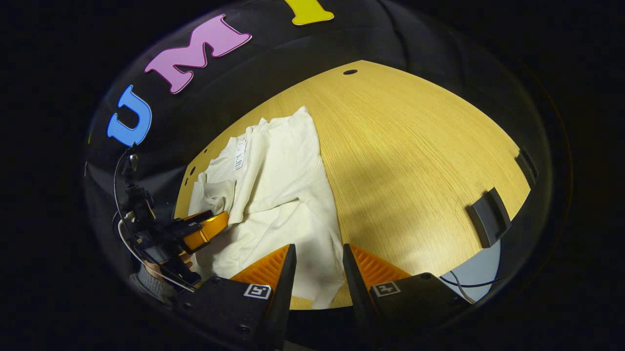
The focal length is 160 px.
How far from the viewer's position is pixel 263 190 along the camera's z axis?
287 mm

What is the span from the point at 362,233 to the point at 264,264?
0.413 ft

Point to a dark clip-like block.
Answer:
(488, 217)

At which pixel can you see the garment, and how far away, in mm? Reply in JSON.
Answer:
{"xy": [283, 195], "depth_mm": 249}

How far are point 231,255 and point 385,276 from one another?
0.278m

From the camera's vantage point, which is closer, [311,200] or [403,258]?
[403,258]

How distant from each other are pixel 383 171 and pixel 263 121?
39.6 centimetres

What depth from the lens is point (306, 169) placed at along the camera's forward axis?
0.259m

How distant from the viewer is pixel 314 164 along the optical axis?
0.256 meters

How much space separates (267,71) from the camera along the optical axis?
0.441 metres

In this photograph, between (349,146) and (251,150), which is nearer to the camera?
(349,146)

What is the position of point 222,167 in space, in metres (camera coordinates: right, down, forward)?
(-0.277, -0.040, 0.423)

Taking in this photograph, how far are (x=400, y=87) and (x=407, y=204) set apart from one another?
0.341 meters

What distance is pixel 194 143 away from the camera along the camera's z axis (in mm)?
582

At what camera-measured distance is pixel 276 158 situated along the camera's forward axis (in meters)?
0.316

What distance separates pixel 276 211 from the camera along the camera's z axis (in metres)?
0.254

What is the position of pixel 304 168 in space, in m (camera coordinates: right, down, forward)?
(-0.014, -0.020, 0.263)

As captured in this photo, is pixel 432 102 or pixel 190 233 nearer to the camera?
pixel 190 233

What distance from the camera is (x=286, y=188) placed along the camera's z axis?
25.8 centimetres
